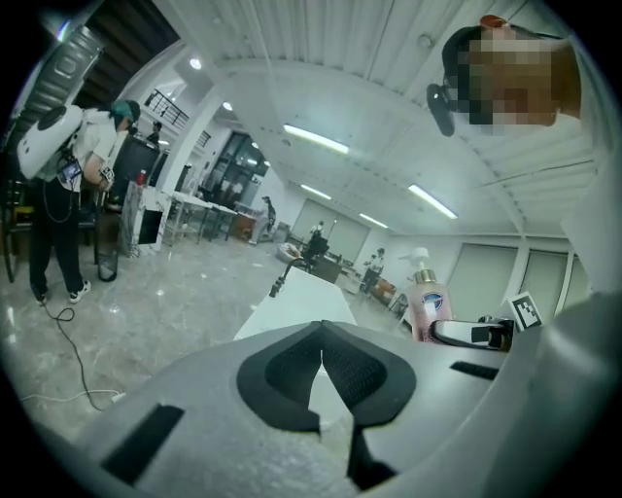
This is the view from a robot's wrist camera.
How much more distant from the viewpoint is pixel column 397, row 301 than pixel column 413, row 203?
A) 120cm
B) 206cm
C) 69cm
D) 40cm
C
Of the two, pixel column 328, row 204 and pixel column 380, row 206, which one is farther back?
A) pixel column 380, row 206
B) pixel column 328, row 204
B
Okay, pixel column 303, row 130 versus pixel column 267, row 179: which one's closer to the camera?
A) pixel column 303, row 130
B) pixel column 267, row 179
A
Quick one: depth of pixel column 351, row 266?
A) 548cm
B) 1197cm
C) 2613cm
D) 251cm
A
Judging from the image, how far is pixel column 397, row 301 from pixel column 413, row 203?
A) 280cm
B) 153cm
A
